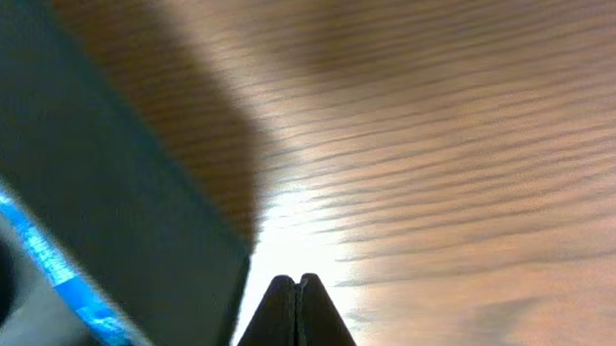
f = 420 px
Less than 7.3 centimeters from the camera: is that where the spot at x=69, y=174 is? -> no
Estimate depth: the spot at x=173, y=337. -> 13.1 centimeters from the camera.
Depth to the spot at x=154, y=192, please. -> It's about 15.6 centimeters away.
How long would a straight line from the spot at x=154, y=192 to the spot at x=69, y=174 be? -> They're about 3.2 centimeters apart.
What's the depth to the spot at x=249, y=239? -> Looks like 17.8 centimeters.
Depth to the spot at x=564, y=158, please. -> The camera is 16.8 centimeters from the spot at x=564, y=158.
